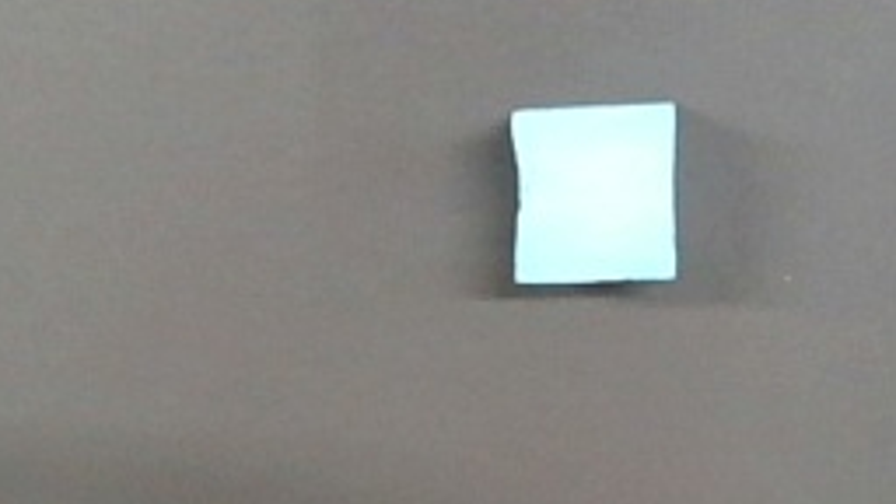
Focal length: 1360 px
Should the blue block seen at <593, 159> go left or right if it is to be horizontally centred in this photo?
Answer:
left
Is the blue block seen at <593, 159> slimmer than 10 centimetres? Reply YES or NO.
Answer:
YES
